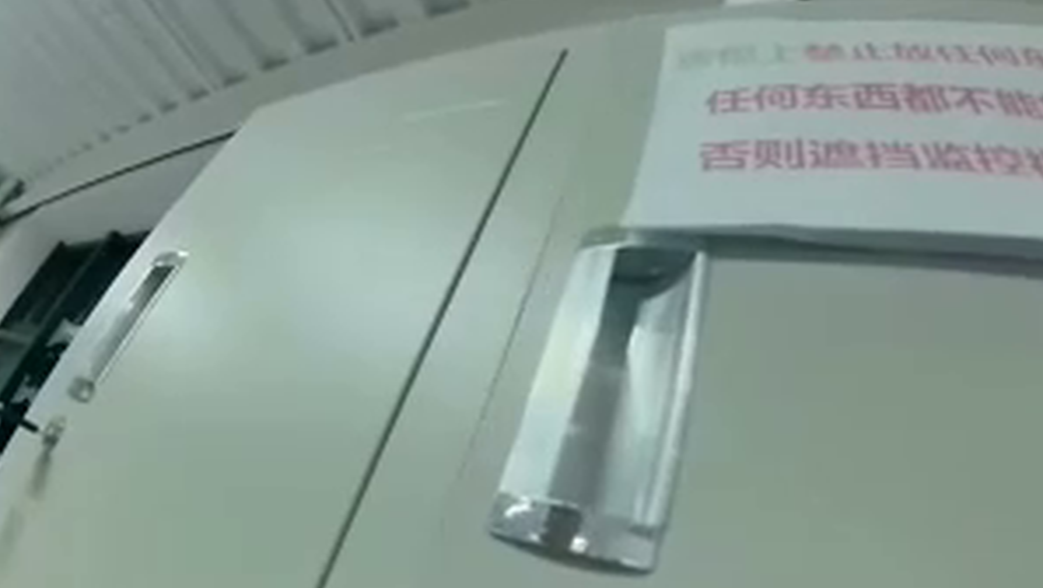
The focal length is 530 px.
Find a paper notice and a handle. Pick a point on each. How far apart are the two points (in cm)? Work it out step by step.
Paper notice: at (925, 138), depth: about 14.3 cm
Handle: at (607, 400), depth: about 13.9 cm
Gap in the image plane: about 14.6 cm
Depth gap = 14.3 - 13.9 = 0.4 cm
Distance = sqrt(gap in the image plane^2 + depth gap^2) = sqrt(14.6^2 + 0.4^2) = 14.6 cm
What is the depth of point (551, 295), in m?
0.167
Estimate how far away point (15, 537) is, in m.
0.210
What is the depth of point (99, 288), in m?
2.503
